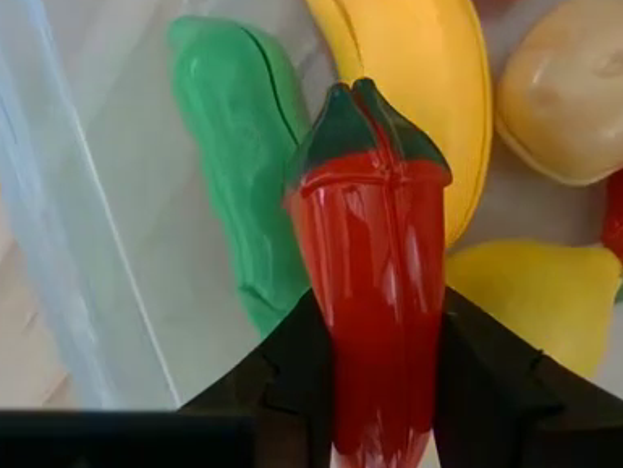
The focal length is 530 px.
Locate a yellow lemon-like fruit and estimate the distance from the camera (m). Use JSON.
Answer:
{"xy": [547, 297], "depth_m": 0.119}

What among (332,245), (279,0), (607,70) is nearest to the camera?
(332,245)

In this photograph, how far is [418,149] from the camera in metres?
0.091

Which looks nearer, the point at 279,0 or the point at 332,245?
the point at 332,245

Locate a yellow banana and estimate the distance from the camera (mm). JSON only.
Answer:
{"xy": [402, 29], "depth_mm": 116}

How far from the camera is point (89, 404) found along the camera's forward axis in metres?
0.158

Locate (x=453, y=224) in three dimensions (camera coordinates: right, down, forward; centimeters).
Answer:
(3.3, -0.2, 12.2)

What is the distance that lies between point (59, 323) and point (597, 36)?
0.160 metres

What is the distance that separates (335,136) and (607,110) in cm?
6.5

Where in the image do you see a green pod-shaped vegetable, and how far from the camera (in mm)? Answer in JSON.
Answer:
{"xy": [240, 151], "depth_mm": 124}

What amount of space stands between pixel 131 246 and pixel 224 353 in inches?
1.63

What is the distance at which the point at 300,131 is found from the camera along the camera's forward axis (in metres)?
0.127

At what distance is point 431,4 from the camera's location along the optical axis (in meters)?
0.116

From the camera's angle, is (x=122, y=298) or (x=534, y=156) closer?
(x=534, y=156)

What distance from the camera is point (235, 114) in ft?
0.407

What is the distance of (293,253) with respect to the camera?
4.98 inches

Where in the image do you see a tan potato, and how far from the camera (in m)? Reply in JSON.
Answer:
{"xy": [612, 78], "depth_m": 0.112}

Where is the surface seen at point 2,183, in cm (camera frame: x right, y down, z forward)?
(-9.0, -1.5, 15.2)

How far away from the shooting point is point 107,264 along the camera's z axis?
154 mm

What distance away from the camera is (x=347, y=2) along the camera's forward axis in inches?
4.66

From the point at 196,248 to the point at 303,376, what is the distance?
92 millimetres
